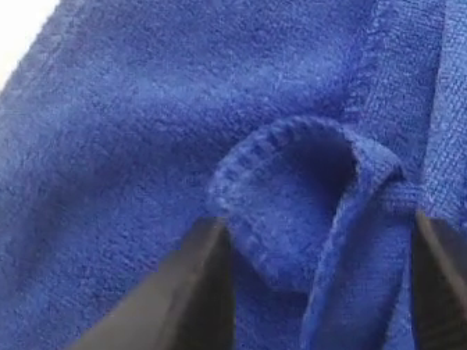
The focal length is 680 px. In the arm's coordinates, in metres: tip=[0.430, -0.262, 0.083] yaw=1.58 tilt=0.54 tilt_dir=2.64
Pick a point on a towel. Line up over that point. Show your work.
Towel: at (364, 6)
Spot straight below the gripper: (277, 244)
Gap right in the picture ~ 0.024 m
Gap up in the picture ~ 0.057 m
Picture right, in the arm's axes = (cos(yaw), sin(yaw)) = (cos(1.58), sin(1.58)) = (-0.009, 1.000)
Picture up, in the arm's axes = (-sin(yaw), cos(yaw)) = (-1.000, -0.009)
Move = gap right * picture right + gap up * picture up = 0.024 * (-0.009, 1.000) + 0.057 * (-1.000, -0.009) = (-0.057, 0.023) m
Target = tip + move = (0.430, -0.262) + (-0.057, 0.023) = (0.373, -0.239) m
Length of the move = sqrt((-0.057)**2 + 0.023**2) = 0.061 m
Lined up to begin with (within 0.02 m)? 0.061 >= 0.02, so no
